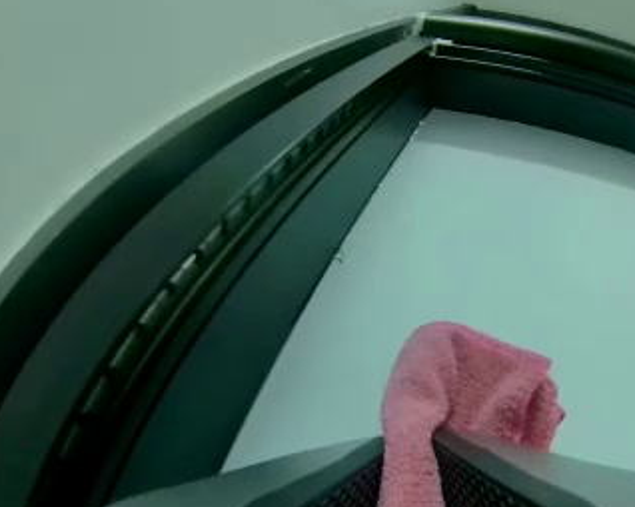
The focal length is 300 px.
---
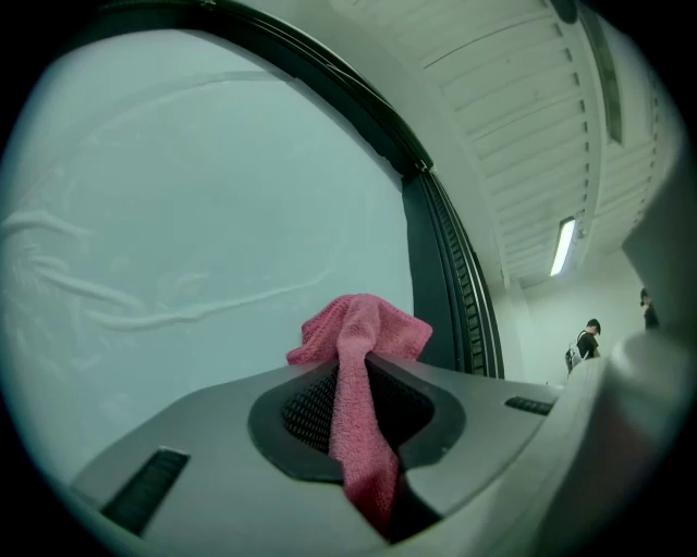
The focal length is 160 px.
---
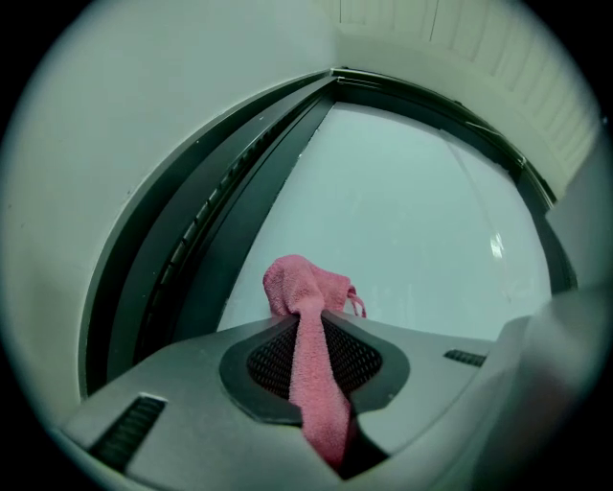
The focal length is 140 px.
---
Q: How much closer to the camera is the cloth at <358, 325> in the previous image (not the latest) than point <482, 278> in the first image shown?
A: 1.9 inches.
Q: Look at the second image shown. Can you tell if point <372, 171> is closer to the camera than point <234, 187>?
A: No.
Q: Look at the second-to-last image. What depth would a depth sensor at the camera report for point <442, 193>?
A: Approx. 13.4 inches.
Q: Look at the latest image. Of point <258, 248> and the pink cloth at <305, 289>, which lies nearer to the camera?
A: The pink cloth at <305, 289>.
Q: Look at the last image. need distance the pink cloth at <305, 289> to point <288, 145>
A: Approx. 7.2 inches.
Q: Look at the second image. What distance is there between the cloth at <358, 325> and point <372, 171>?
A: Approx. 13.1 inches.
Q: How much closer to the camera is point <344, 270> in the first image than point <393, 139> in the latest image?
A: 2.8 inches.
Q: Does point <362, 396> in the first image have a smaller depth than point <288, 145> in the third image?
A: Yes.
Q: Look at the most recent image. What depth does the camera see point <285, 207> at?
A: Approx. 7.0 inches.
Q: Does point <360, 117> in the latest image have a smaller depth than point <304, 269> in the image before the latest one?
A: No.
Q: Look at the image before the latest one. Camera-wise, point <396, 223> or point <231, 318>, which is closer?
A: Point <231, 318>.
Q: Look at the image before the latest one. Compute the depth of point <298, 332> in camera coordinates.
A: Approx. 4.6 inches.
